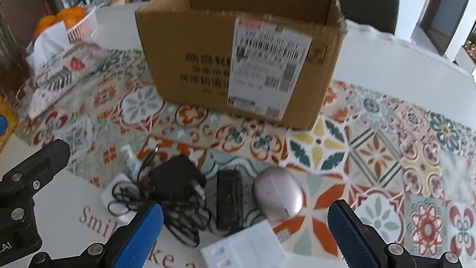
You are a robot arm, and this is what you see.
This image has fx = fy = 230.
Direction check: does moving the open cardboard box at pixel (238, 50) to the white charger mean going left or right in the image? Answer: left
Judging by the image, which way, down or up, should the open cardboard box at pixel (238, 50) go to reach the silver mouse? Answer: down
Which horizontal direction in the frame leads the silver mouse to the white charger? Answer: left
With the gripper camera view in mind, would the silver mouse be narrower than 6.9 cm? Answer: yes
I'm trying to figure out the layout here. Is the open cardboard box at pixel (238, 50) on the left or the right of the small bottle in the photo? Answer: right
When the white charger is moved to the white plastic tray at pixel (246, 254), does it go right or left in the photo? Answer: right
